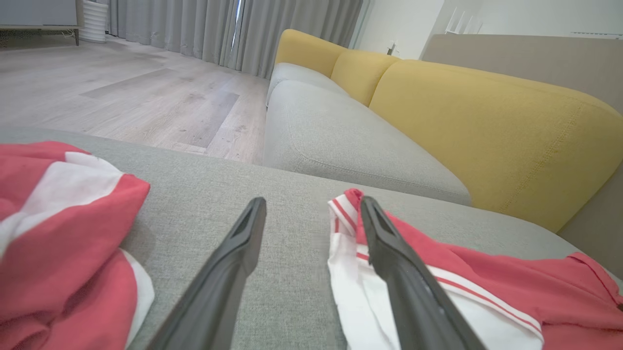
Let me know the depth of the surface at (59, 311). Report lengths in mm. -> Roughly 102 mm.
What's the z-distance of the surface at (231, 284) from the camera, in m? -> Roughly 0.067 m.
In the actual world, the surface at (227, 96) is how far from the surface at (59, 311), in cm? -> Roughly 207.9 cm.
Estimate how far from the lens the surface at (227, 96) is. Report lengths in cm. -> Roughly 193.8 cm.
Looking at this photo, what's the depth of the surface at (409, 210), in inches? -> Roughly 13.6 in.
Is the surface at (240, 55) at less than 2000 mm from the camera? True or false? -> False.
